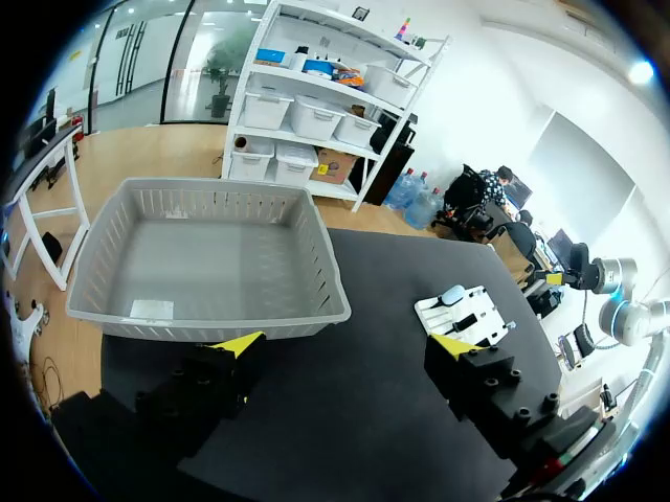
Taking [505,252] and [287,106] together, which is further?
[505,252]

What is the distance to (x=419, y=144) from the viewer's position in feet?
6.693

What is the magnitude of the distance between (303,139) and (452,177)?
2052 millimetres

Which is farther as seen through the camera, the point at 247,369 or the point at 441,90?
the point at 441,90

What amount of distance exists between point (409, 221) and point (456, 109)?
1.390 metres

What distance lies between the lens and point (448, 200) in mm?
2224

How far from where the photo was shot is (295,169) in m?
1.484

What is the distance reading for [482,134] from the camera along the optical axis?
201.1cm

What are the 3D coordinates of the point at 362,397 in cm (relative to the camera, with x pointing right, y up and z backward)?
(2.2, -18.2, -23.9)

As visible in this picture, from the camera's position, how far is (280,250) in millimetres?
362

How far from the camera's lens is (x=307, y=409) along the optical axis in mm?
205

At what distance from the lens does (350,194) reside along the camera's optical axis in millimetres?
1891

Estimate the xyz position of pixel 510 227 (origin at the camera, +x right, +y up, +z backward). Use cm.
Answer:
(145.6, 24.8, -154.1)

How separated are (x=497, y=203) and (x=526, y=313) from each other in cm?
190.2

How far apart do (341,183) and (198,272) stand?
5.804 ft

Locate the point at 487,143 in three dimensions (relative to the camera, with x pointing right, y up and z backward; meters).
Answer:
(1.811, 1.427, -2.120)

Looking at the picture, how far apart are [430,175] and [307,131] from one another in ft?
5.633

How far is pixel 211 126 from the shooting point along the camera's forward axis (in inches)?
87.46

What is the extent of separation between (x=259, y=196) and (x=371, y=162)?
5.576ft

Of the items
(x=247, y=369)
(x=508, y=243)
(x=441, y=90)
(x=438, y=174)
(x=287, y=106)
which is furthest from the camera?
(x=438, y=174)

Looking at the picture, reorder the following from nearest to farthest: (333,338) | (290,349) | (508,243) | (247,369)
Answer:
1. (247,369)
2. (290,349)
3. (333,338)
4. (508,243)

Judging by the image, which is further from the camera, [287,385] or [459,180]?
[459,180]

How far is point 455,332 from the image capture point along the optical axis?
1.221 feet
